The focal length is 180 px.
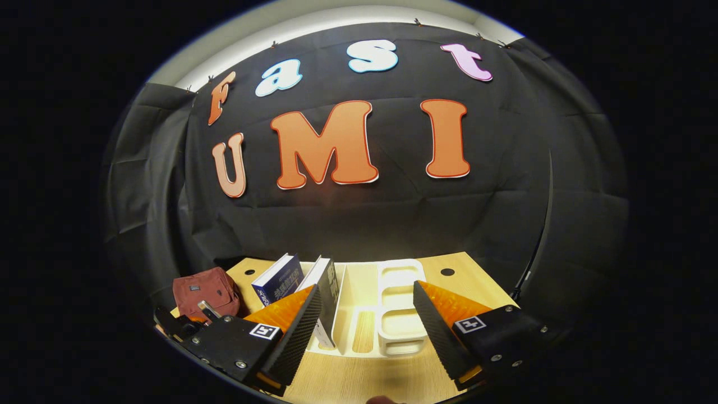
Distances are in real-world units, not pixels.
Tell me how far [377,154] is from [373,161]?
0.101 feet

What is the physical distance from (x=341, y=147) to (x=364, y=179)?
0.14 metres

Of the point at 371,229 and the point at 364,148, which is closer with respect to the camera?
the point at 364,148

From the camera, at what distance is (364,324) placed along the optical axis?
383 mm

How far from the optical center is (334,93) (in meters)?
0.49

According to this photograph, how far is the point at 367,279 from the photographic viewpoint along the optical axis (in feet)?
1.39

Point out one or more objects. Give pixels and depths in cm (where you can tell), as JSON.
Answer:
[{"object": "schoolbag", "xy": [205, 289]}, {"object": "blue book", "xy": [279, 280], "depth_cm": 30.9}, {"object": "bookshelf", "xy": [401, 314]}]

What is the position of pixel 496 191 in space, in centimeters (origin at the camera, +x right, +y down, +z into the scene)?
(53.1, -6.9, 55.5)

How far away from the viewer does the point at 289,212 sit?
64.9 cm

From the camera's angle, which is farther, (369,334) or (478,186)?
(478,186)

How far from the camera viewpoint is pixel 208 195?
710 millimetres

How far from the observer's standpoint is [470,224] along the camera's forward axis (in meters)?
0.63

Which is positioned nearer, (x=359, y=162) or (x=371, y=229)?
(x=359, y=162)

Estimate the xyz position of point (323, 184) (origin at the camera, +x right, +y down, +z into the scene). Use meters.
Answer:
(-0.122, -0.085, 0.589)

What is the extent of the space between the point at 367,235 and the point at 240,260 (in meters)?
0.73

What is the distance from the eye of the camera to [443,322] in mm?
76

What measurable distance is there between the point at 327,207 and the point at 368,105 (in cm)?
41.6

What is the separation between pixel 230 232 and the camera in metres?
0.76
